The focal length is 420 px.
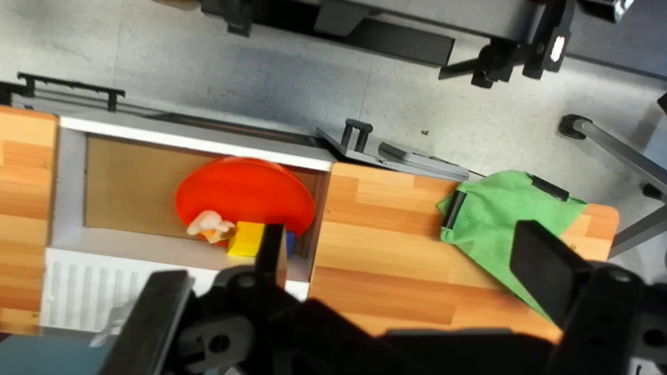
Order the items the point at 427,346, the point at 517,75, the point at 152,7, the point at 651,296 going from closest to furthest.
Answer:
the point at 427,346
the point at 651,296
the point at 152,7
the point at 517,75

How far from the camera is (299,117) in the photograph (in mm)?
1137

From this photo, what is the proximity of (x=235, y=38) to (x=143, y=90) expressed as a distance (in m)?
0.27

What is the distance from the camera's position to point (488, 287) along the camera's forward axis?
0.60m

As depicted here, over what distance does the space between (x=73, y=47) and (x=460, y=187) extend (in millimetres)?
1004

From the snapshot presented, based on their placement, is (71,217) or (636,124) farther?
(636,124)

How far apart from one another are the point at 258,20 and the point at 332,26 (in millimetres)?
240

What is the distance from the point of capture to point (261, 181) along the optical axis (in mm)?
560

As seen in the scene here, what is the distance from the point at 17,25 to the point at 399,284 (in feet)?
3.61

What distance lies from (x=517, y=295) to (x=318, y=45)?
0.79 metres

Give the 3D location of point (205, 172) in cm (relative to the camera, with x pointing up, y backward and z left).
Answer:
(2.0, -55.4, 16.9)

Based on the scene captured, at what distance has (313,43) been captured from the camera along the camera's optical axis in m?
1.10

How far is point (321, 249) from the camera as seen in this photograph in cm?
56.2

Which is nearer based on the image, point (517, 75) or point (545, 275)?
point (545, 275)

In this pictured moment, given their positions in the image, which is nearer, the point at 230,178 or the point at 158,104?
the point at 230,178

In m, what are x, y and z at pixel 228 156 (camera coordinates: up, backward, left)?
(0.042, -0.579, 0.145)

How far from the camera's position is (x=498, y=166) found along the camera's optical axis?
48.72 inches

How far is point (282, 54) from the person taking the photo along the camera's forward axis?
43.28 inches

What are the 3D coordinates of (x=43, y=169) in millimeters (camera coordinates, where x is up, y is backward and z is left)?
(22, -500, 345)

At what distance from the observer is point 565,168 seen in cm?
125.6

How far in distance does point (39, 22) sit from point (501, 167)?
4.171ft

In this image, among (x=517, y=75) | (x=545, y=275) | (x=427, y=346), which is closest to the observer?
(x=427, y=346)

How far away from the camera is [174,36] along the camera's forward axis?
3.480 ft
